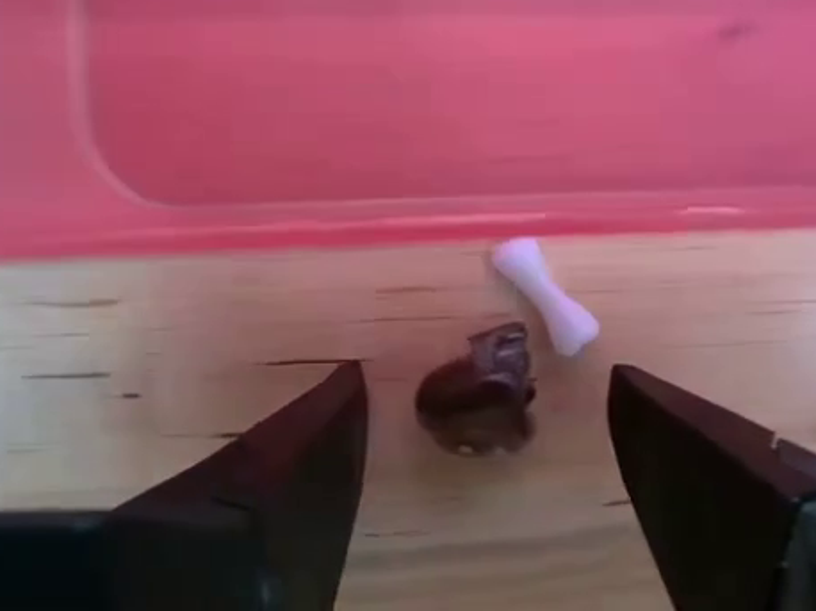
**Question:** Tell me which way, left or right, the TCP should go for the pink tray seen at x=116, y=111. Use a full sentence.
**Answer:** The lateral correction needed for the pink tray is to the left.

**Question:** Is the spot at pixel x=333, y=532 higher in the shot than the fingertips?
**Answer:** No.

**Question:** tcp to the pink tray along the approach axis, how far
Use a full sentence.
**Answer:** Projected onto the approach axis, the distance from the fingertips to the pink tray comes to 1.0 cm.

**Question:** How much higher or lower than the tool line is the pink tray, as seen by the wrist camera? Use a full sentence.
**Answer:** The up/down move of the end effector in its own frame that lines it up with the pink tray is 5.0 cm up.

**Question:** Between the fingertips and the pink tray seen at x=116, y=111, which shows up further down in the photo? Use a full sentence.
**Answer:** The fingertips are further down in the photo.

